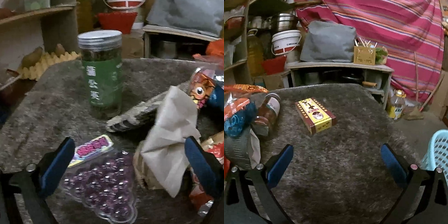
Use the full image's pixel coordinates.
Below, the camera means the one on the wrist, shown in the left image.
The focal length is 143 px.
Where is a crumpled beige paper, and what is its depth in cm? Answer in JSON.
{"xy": [170, 137], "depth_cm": 10.6}
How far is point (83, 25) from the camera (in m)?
0.732
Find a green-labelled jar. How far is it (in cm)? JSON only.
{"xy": [103, 75], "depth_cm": 18.1}
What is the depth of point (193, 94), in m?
0.189
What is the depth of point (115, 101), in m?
0.213
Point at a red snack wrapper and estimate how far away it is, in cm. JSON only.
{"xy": [223, 151], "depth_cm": 12.6}
